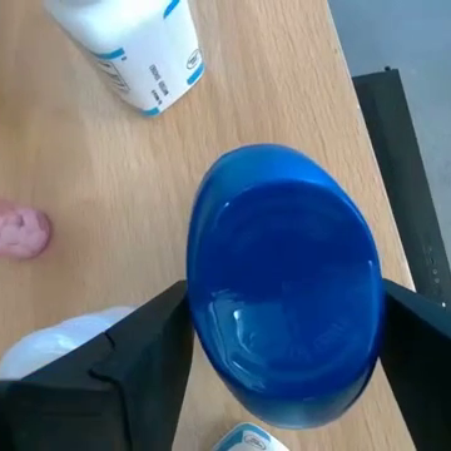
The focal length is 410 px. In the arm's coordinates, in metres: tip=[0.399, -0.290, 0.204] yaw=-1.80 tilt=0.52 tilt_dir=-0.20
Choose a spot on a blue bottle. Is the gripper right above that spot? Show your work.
Blue bottle: pixel (282, 298)
Going straight down, the gripper lands at: (289, 295)
Offset right in the image ≈ -0.004 m
Offset up in the image ≈ -0.001 m
Image right, in the arm's axes = (cos(yaw), sin(yaw)) = (cos(-1.80), sin(-1.80)) = (-0.227, -0.974)
Image up, in the arm's axes = (-sin(yaw), cos(yaw)) = (0.974, -0.227)
Move = offset right × image right + offset up × image up = -0.004 × (-0.227, -0.974) + (-0.001) × (0.974, -0.227) = (0.000, 0.004) m
Goal = tip + move = (0.399, -0.290) + (0.000, 0.004) = (0.399, -0.286) m
Length of the move = √(0.000² + 0.004²) = 0.004 m
Lined up (within 0.02 m)? 0.004 < 0.02, so yes
